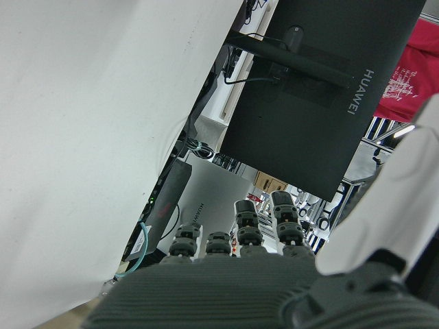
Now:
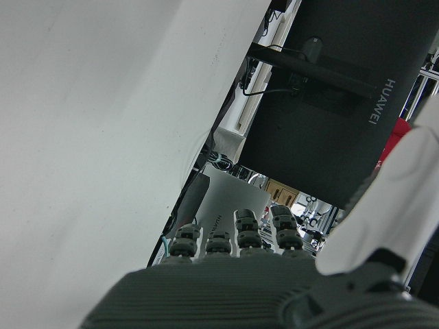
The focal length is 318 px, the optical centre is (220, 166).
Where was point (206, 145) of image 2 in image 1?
[184, 132]
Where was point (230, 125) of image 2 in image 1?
[213, 114]
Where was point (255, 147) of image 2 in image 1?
[236, 135]
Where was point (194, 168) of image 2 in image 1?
[174, 156]
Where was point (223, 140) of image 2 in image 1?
[205, 129]
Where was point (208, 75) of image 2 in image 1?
[181, 61]
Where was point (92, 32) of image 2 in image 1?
[45, 14]
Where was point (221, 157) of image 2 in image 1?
[202, 146]
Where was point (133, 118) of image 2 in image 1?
[98, 103]
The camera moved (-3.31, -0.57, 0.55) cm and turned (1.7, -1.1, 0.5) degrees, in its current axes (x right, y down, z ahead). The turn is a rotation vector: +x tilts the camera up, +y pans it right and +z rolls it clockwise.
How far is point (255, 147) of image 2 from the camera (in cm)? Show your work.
In image 1: (236, 135)
Lens distortion: small
Corrected for the turn = (236, 135) rotated by (-1.7, 1.1, -0.5) degrees = (242, 144)
Parallax in x = 242 - 255 = -13 px
Pixels from centre = 242 - 220 = 22 px
Depth = (focal length * move right - pixels from centre * move ahead) / parallax = (318 * (-3.31) - 22 * 0.55) / (-13) = (-1052.58 - 12.1) / (-13) = -1064.68 / (-13) = 81.9 cm
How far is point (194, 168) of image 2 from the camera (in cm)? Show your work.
In image 1: (174, 156)
Lens distortion: small
Corrected for the turn = (174, 156) rotated by (-1.7, 1.1, -0.5) degrees = (180, 166)
Parallax in x = 180 - 194 = -14 px
Pixels from centre = 180 - 220 = -40 px
Depth = (focal length * move right - pixels from centre * move ahead) / parallax = (318 * (-3.31) - (-40) * 0.55) / (-14) = (-1052.58 - (-22)) / (-14) = -1030.58 / (-14) = 73.6 cm
